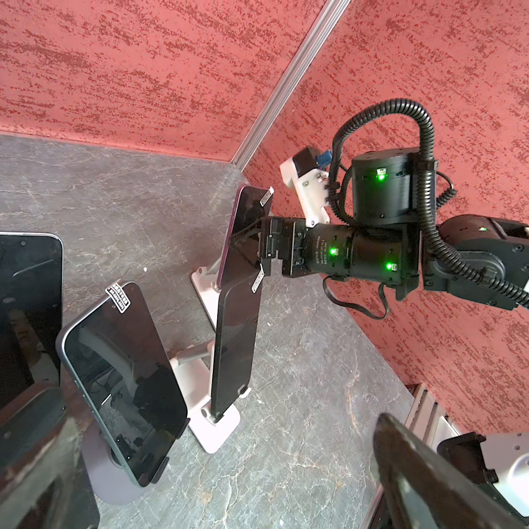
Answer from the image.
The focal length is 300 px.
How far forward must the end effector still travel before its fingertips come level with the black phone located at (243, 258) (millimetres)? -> roughly 287 mm
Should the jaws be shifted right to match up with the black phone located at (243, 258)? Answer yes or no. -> yes
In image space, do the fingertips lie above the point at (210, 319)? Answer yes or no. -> no
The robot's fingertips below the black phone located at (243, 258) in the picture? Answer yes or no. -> yes
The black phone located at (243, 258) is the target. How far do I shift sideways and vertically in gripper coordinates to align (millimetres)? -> right: 26 mm and down: 81 mm
